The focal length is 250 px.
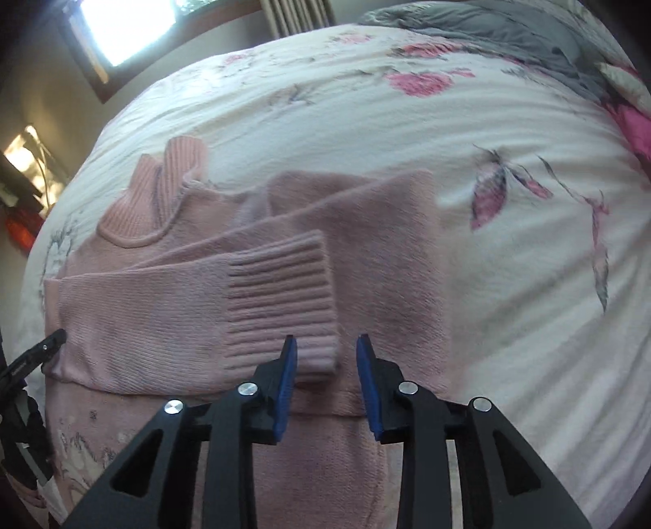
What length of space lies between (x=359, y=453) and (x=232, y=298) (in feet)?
0.416

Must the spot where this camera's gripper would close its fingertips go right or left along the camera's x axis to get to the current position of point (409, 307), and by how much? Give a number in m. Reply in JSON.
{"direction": "right", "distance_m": 0.045}

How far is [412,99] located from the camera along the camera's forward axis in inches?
7.98

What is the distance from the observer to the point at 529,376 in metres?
0.102

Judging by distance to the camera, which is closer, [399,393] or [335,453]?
[399,393]

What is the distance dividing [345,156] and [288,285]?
12.3 cm

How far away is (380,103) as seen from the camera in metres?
0.214

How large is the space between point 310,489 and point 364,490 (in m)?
0.032

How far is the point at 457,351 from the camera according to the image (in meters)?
0.120

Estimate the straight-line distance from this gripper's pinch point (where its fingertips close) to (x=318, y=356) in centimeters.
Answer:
1.0

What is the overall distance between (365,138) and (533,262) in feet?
0.561

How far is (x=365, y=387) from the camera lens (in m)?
0.091

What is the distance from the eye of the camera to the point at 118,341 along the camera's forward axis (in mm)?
161

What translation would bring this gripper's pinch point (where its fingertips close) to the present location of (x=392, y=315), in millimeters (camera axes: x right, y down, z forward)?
(36, -15, 4)

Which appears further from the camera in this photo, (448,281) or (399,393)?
(448,281)

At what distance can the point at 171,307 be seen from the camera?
0.170 m

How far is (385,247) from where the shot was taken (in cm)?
14.2

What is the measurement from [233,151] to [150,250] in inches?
5.83

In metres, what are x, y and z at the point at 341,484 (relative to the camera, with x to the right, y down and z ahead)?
(0.009, 0.116, 0.104)

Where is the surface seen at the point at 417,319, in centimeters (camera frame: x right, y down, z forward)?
(5.0, 2.3, 12.7)

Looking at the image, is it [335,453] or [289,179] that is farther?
[289,179]

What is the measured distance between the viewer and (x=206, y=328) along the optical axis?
6.31 inches

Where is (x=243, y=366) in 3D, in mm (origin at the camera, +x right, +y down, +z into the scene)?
(-51, 55, 141)

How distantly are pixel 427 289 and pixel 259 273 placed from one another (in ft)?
0.348

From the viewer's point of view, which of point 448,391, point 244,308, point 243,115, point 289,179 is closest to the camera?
point 448,391

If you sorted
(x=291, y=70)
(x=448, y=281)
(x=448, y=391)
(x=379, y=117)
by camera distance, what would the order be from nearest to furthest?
(x=448, y=391)
(x=448, y=281)
(x=379, y=117)
(x=291, y=70)

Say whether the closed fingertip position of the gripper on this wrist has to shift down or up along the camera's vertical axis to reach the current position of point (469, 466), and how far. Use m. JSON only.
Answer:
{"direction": "down", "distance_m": 0.020}
